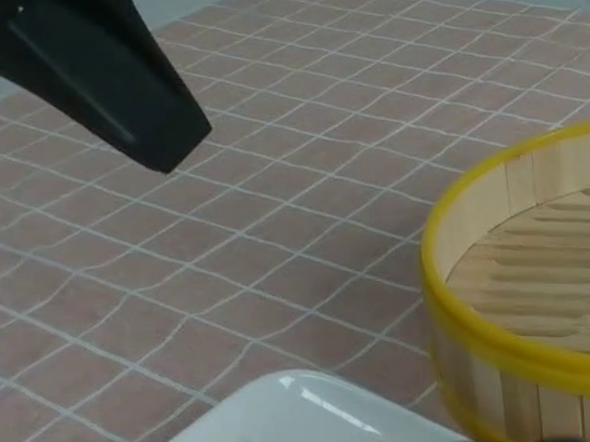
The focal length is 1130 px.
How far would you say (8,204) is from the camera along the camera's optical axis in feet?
2.55

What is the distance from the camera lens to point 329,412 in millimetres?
491

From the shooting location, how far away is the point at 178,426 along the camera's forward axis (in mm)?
534

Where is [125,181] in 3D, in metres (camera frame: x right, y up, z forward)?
(-0.110, 0.026, 0.777)

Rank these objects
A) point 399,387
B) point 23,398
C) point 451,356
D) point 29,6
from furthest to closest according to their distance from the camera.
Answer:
1. point 23,398
2. point 399,387
3. point 451,356
4. point 29,6

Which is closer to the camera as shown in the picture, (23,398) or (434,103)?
(23,398)

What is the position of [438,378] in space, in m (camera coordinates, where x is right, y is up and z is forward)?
(0.064, -0.071, 0.506)

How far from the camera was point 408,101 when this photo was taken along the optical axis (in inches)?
31.99

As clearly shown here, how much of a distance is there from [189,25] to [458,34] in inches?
10.29

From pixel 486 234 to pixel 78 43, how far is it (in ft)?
0.93

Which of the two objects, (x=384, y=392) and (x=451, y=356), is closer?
(x=451, y=356)

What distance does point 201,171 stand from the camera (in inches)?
30.27

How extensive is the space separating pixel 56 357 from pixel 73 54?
0.30m

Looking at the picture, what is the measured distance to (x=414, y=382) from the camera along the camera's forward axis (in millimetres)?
525

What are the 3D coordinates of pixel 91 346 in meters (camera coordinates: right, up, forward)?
(-0.103, -0.065, 0.609)

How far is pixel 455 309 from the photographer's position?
463 millimetres

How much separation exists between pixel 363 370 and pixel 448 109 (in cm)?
30.1

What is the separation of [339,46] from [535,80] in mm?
194

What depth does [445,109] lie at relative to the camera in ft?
2.60

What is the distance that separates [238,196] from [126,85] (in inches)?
15.16

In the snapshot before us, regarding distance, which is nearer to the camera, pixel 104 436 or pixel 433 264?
pixel 433 264

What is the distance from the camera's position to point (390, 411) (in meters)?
0.48

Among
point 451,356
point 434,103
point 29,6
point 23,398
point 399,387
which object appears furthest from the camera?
point 434,103
